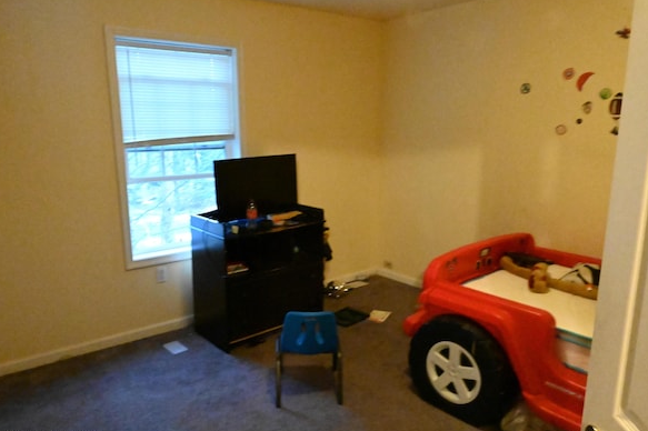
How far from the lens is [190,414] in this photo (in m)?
2.39

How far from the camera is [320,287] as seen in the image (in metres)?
3.50

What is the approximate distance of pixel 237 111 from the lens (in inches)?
139

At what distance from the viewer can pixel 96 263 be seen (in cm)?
301

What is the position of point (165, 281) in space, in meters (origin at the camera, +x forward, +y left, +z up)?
(3.33, 1.14, -0.48)

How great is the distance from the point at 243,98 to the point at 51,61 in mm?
1282

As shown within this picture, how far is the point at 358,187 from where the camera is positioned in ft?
14.4

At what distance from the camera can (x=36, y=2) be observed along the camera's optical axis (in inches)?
103

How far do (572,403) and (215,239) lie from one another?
2.13 m

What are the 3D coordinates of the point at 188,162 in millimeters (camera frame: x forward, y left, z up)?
(3446, 1007, 391)

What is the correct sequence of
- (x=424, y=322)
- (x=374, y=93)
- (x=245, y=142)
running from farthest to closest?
(x=374, y=93), (x=245, y=142), (x=424, y=322)

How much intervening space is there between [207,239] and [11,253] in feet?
3.69

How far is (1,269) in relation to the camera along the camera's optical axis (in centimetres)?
268

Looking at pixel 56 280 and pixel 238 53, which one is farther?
pixel 238 53

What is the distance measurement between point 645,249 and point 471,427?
73.8 inches

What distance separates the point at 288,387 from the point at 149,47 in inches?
92.5

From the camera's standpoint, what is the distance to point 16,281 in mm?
2734

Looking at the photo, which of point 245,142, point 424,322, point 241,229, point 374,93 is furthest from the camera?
point 374,93

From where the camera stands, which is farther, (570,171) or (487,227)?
(487,227)

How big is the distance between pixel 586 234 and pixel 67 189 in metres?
3.33

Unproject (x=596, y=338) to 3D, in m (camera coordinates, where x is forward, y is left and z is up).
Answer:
(0.89, -0.52, -0.23)

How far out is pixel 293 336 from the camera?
249cm

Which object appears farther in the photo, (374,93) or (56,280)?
(374,93)
